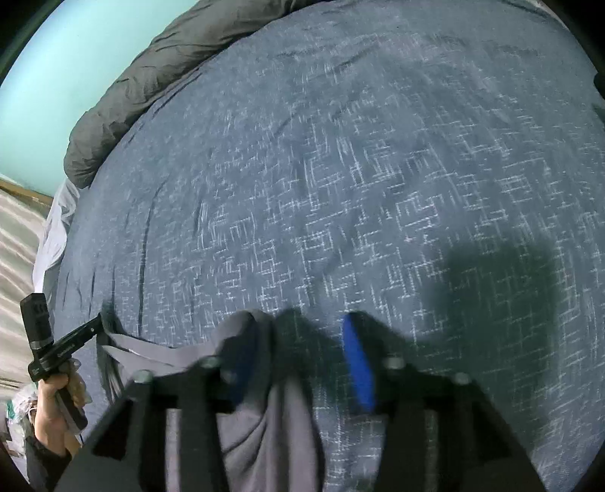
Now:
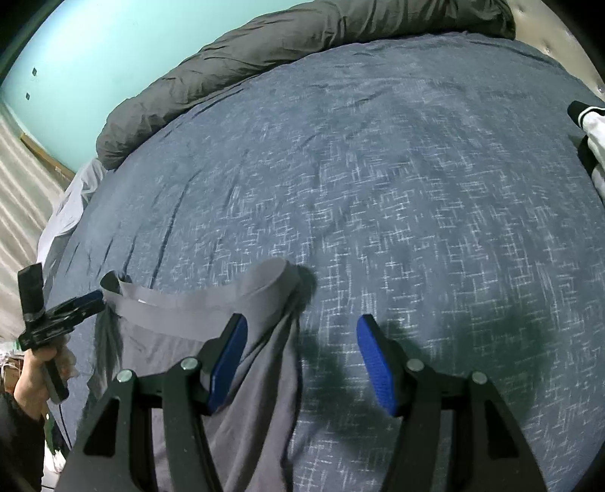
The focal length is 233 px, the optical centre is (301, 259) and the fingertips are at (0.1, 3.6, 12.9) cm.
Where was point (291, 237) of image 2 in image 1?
[281, 277]
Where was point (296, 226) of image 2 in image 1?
[286, 260]
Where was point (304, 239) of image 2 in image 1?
[300, 281]
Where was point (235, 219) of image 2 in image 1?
[209, 250]
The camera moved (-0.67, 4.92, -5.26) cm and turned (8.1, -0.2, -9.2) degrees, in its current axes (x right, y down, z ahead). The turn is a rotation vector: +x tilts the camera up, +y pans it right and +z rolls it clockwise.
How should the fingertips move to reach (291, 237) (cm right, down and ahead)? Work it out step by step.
Match in image 1: (281, 277)
Lens distortion: small
Without the rotation = (281, 277) rotated by (-8.1, 0.2, 9.2) degrees = (276, 307)
Shift in y = 307 - 237 = 70 px
Pixels from centre = 307 - 259 = 48 px
Depth = (focal length * move down - pixels from centre * move ahead) / shift = (233 * 4.92 - 48 * (-5.26)) / 70 = (1146.36 - (-252.48)) / 70 = 1398.84 / 70 = 20.0 cm
Right of the camera = (x - centre x) * depth / focal length = (291 - 301) * 20.0 / 233 = -0.9 cm
Down from the camera = (y - centre y) * depth / focal length = (237 - 259) * 20.0 / 233 = -1.9 cm
From the fingertips = (right, down, depth) - fingertips = (-0.9, -1.9, 20.0) - (0.1, 3.6, 12.9) = (-1.0, -5.5, 7.1) cm
Between the fingers? no
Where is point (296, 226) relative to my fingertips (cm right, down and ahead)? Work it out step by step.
Match in image 1: (286, 260)
Lens distortion: small
Without the rotation = (286, 260) rotated by (-8.1, 0.2, 9.2) degrees = (284, 291)
Shift in y = 291 - 226 = 65 px
Pixels from centre = 291 - 259 = 32 px
Depth = (focal length * move down - pixels from centre * move ahead) / shift = (233 * 4.92 - 32 * (-5.26)) / 65 = (1146.36 - (-168.32)) / 65 = 1314.68 / 65 = 20.2 cm
Right of the camera = (x - centre x) * depth / focal length = (296 - 301) * 20.2 / 233 = -0.4 cm
Down from the camera = (y - centre y) * depth / focal length = (226 - 259) * 20.2 / 233 = -2.9 cm
From the fingertips = (right, down, depth) - fingertips = (-0.4, -2.9, 20.2) - (0.1, 3.6, 12.9) = (-0.5, -6.5, 7.3) cm
Between the fingers? no
